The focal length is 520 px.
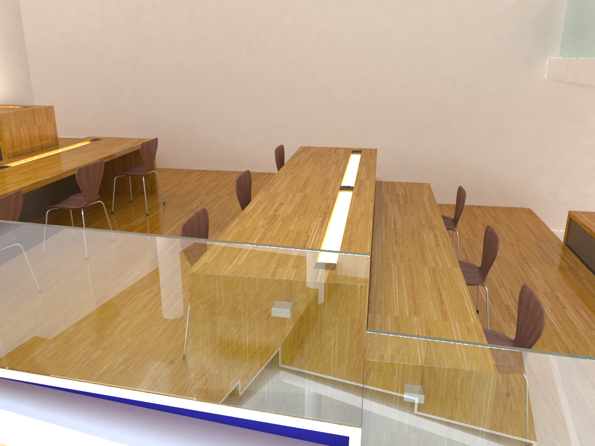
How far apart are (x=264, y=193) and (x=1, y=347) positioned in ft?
5.64

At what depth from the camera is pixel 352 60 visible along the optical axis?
6.19 m

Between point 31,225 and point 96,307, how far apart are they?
451 millimetres

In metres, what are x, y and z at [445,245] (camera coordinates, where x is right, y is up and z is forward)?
(0.97, -0.15, 3.38)

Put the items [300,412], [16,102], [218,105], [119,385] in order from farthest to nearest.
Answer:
[218,105], [16,102], [119,385], [300,412]

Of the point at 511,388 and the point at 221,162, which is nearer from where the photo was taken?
the point at 511,388

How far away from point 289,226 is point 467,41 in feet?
14.1

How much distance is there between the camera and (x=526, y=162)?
245 inches

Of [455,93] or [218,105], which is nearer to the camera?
[455,93]

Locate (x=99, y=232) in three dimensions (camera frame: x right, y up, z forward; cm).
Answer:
(-83, -4, 216)

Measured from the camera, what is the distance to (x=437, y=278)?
288cm

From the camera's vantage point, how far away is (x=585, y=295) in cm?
406

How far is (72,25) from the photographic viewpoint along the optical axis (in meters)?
6.59

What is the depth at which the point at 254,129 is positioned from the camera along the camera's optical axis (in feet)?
21.8

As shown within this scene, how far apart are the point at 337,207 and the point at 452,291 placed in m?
0.86

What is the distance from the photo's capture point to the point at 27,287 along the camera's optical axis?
2.34 metres

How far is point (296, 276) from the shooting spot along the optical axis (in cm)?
201

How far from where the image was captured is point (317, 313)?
80.1 inches

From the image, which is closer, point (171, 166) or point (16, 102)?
point (16, 102)

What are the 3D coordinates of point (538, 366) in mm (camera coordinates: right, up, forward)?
(884, -527, 1888)

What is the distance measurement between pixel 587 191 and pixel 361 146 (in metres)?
2.77

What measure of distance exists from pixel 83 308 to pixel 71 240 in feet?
1.06

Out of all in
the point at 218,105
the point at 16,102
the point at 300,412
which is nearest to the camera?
the point at 300,412
